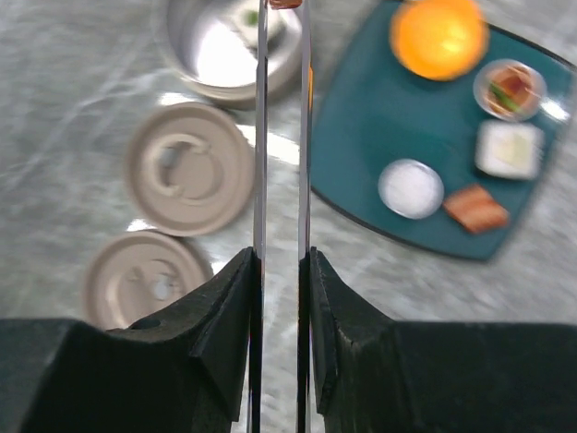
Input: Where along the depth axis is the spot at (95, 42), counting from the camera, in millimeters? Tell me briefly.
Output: It's 336 millimeters away.
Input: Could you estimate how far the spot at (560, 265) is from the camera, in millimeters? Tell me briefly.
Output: Depth: 295 millimeters.
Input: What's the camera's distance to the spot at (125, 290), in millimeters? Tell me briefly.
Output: It's 314 millimeters away.
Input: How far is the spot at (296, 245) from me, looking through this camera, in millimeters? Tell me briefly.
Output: 318 millimeters or so.
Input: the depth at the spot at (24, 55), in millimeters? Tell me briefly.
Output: Maybe 344 millimeters.
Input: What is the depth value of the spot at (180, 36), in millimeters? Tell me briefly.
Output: Estimated at 300 millimeters.
